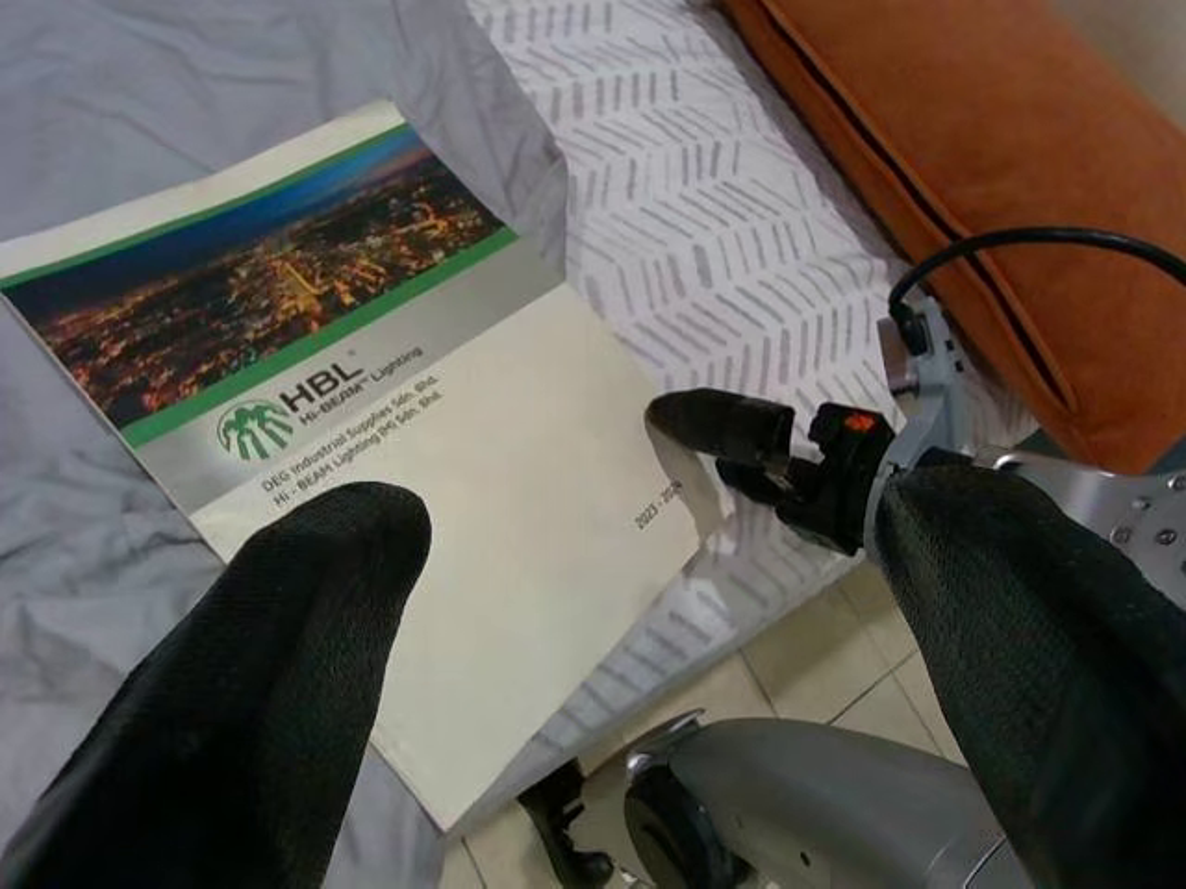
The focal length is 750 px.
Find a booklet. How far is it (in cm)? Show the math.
Location: (390, 428)
Endpoints: (191, 183), (596, 661)
Size in the image = sqrt((596 - 191)^2 + (661 - 183)^2) = 627 px
Real size ≈ 26.9 cm
Distance from the camera = focal length * real size / size in the image = 750 * 26.9 / 627 = 32.2 cm
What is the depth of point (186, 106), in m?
0.343
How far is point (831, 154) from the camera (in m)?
0.544
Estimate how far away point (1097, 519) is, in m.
0.239
